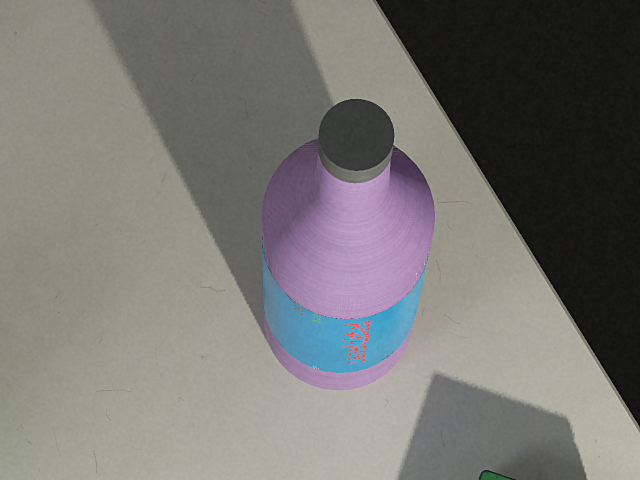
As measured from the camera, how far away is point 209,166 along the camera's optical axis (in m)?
1.35

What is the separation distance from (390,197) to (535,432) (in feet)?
0.83

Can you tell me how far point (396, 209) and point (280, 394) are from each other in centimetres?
23.2

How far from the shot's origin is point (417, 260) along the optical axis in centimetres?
114.0

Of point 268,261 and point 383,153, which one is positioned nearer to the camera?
point 383,153

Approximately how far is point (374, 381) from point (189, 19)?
21.5 centimetres

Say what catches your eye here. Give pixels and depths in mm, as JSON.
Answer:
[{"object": "bottle", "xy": [345, 250], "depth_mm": 1111}]

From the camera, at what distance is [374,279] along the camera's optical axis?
1129 mm

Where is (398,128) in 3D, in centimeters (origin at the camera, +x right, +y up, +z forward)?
(4.1, 5.8, 135.4)

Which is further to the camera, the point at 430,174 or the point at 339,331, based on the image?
the point at 430,174

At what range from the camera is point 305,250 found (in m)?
1.12

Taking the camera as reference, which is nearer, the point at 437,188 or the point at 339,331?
the point at 339,331

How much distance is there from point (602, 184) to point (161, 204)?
1.02 meters

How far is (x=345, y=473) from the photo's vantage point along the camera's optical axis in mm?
1305

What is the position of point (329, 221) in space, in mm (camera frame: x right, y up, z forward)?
(4, 8, 1100)

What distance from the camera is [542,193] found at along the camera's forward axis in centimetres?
230.8

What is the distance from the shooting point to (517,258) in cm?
133.7

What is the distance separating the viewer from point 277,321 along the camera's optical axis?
124.3 cm
